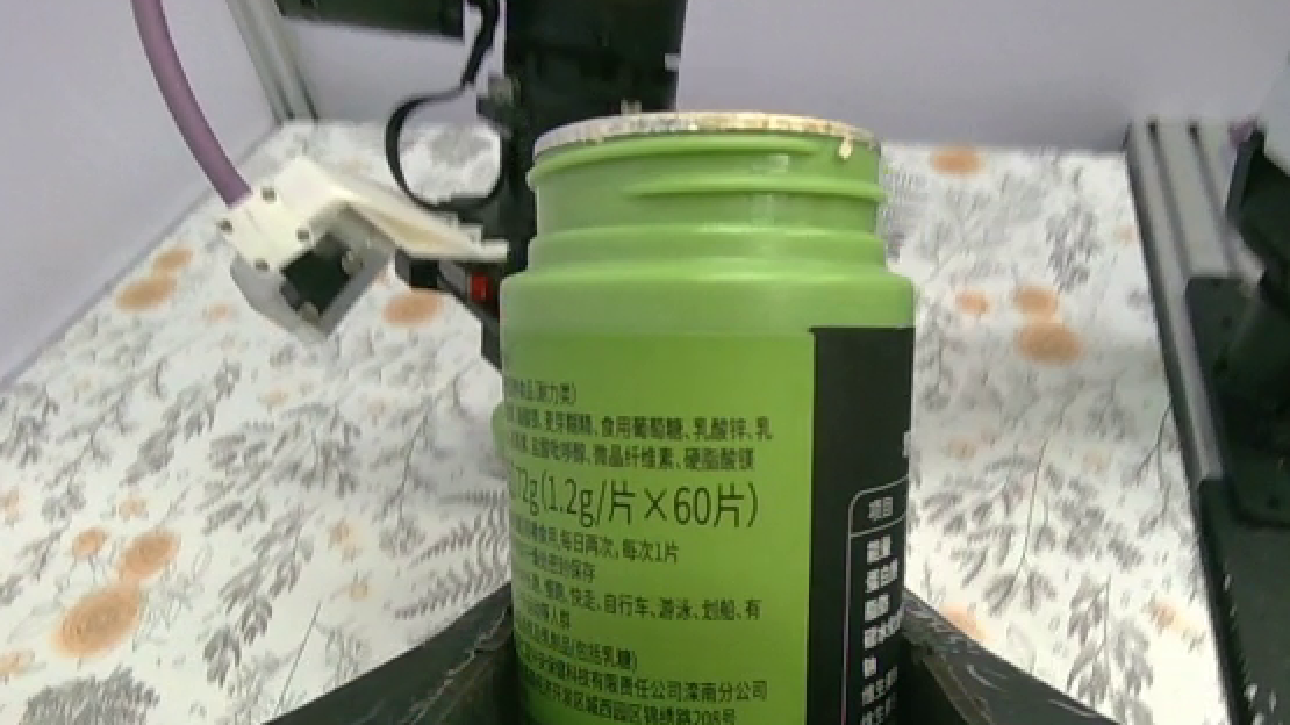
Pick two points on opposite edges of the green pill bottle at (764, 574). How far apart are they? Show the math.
Actual span ≈ 4.5 cm
Opposite edges: (513, 564), (903, 580)
Apparent span = √((903 − 513)² + (580 − 564)²) = 390 px
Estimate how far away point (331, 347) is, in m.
0.579
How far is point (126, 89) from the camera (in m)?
0.670
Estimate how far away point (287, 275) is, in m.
0.254
